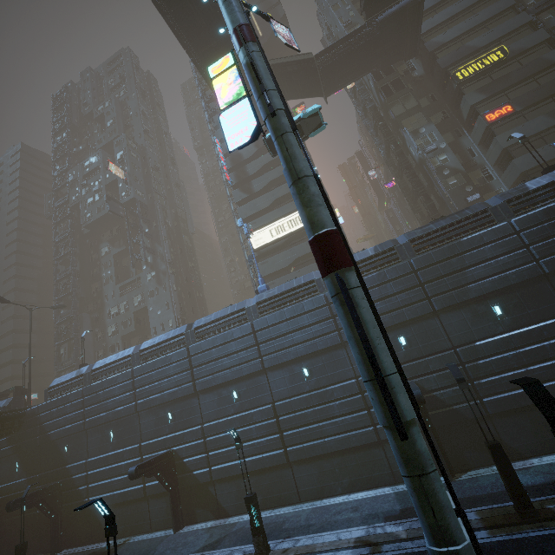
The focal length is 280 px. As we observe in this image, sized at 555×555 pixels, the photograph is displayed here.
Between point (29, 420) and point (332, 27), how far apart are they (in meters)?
63.8

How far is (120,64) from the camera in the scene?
64.2 meters

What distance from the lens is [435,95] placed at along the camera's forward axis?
33.5 metres

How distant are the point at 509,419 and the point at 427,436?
13.1 meters

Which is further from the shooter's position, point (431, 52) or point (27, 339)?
point (27, 339)

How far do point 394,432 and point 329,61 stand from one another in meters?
38.1

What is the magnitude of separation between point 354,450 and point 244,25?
855 inches

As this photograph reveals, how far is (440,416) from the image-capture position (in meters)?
15.7

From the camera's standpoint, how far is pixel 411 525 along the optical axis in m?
12.0

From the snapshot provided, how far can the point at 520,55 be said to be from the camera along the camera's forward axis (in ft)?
93.3

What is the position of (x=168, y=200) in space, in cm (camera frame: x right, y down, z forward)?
(-2206, -1556, 5625)

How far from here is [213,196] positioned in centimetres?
7738

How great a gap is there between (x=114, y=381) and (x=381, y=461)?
72.9ft

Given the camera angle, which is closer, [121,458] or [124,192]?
[121,458]

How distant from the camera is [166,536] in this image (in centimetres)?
1883

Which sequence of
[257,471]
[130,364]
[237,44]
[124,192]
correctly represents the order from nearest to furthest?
[237,44], [257,471], [130,364], [124,192]

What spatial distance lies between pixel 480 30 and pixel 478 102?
9506 millimetres

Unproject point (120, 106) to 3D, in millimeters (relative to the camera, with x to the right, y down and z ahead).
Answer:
(-33765, -36742, 59531)

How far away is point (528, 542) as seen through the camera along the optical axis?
922cm

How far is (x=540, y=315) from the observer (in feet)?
50.4

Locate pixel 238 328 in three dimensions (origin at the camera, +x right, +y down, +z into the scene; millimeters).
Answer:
(-3057, 3930, 21500)

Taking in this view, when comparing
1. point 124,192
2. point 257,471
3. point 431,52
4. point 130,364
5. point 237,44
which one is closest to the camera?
point 237,44

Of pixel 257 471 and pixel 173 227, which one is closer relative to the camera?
pixel 257 471
